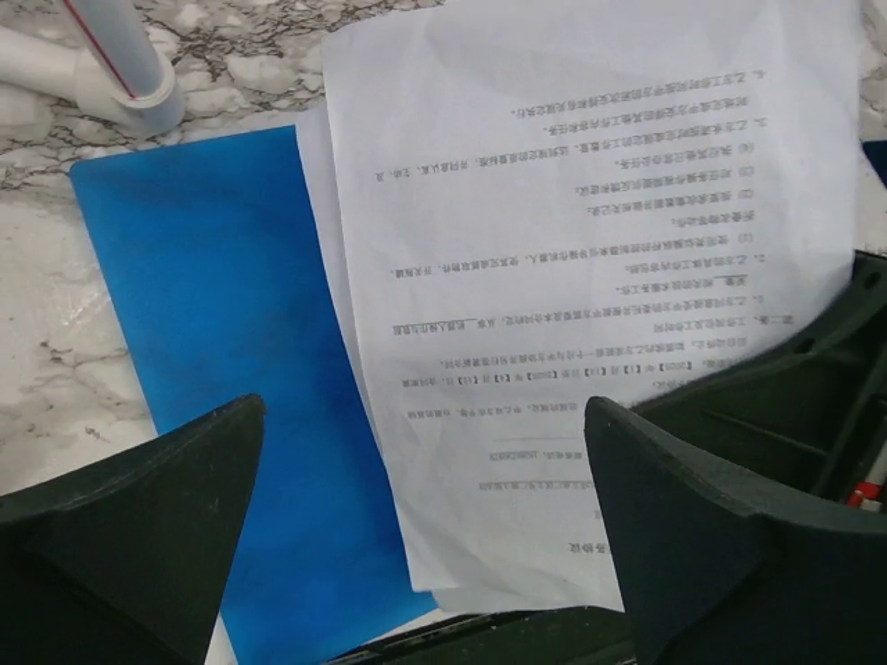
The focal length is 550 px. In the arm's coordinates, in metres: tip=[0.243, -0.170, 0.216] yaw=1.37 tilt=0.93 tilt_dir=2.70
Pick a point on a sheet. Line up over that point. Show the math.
Sheet: pixel (617, 225)
Spot straight below the gripper: (353, 380)
Error right in the picture ≈ 0.105 m
Error up in the picture ≈ 0.071 m
Picture right, in the arm's axes = (cos(yaw), sin(yaw)) = (cos(1.37), sin(1.37)) = (0.199, 0.980)
Picture up, in the arm's axes = (-sin(yaw), cos(yaw)) = (-0.980, 0.199)
Move = error right × picture right + error up × picture up = 0.105 × (0.199, 0.980) + 0.071 × (-0.980, 0.199) = (-0.049, 0.117) m
Goal = tip + move = (0.243, -0.170) + (-0.049, 0.117) = (0.194, -0.053) m
Distance to move = √((-0.049)² + 0.117²) = 0.127 m
Lined up before the move (within 0.02 m)? 0.127 ≥ 0.02, so no
